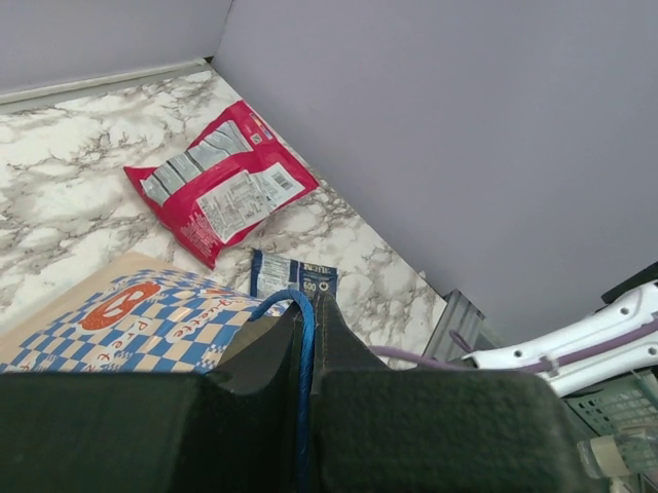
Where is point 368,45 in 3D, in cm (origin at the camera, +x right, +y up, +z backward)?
(6.4, 37.0, -71.9)

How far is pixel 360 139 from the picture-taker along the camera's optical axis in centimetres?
81.3

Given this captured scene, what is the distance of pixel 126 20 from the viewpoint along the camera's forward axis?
636 mm

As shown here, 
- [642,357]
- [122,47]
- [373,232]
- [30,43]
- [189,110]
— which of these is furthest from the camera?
[373,232]

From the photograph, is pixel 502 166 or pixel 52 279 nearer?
pixel 52 279

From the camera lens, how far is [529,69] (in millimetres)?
619

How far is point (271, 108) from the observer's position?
0.88 metres

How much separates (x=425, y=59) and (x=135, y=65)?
20.30 inches

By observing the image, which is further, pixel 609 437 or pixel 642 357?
pixel 609 437

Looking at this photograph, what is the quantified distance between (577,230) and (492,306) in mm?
232

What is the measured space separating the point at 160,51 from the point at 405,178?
52.3 centimetres

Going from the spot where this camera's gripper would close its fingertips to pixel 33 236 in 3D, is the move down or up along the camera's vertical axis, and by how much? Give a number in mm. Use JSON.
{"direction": "up", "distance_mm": 37}

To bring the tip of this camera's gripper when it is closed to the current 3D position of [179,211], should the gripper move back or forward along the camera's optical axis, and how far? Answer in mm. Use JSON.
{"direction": "forward", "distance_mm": 406}

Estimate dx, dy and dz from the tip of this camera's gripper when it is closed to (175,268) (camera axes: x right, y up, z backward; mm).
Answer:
(-208, -4, -399)

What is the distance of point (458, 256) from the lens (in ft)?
2.72

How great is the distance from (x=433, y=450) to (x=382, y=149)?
2.642ft

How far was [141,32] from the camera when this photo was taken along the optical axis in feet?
2.22

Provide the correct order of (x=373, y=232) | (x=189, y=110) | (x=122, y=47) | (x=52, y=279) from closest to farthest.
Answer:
(x=52, y=279) < (x=122, y=47) < (x=189, y=110) < (x=373, y=232)

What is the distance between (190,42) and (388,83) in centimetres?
40.1

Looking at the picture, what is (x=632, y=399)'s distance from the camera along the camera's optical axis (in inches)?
30.99

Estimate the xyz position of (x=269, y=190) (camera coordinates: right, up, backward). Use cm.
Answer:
(-9.9, 9.7, -63.5)

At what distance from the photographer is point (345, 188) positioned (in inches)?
34.77

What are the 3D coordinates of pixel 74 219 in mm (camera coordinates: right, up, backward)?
(-337, 43, -521)

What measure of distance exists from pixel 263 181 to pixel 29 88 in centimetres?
36.3

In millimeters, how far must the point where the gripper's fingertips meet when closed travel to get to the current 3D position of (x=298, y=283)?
507

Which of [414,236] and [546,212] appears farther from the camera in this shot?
[414,236]

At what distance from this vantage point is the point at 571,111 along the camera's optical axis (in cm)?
61.8
